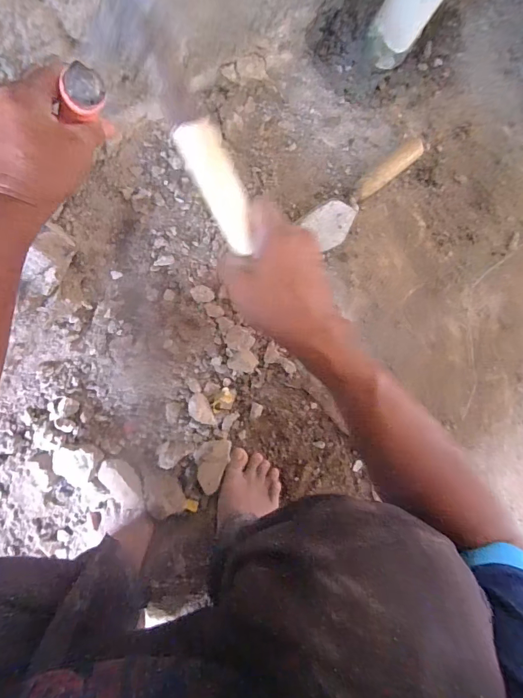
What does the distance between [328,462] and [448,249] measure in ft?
1.296

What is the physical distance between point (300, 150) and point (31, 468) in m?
0.616

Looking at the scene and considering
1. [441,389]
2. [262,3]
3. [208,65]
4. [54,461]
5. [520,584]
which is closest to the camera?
[520,584]

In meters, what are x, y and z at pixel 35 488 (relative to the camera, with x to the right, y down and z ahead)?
(-0.342, 0.211, 0.576)

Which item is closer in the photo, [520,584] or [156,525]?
[520,584]

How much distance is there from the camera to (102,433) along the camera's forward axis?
0.583 metres

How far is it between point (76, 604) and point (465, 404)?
601 mm

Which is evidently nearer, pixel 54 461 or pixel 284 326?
pixel 284 326

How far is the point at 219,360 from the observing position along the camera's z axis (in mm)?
578

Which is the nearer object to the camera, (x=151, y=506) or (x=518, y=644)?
(x=518, y=644)

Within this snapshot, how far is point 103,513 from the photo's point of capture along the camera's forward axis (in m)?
0.585

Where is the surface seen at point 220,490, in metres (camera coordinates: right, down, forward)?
(-0.064, 0.221, 0.597)

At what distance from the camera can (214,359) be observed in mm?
579

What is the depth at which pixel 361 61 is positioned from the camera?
0.539 metres

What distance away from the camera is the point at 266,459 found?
0.622m

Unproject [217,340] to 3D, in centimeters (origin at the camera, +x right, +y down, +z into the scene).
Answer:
(-6.7, -1.2, 57.5)

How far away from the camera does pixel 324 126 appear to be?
1.829ft

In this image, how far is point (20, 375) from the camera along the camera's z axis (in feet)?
1.794

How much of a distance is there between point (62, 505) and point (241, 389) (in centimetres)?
32.7

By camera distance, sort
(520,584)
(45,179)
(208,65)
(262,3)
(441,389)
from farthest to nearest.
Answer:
1. (441,389)
2. (208,65)
3. (262,3)
4. (45,179)
5. (520,584)

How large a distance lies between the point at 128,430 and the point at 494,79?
2.584ft

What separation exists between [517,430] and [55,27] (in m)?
0.808

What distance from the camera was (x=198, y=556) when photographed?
57.6cm
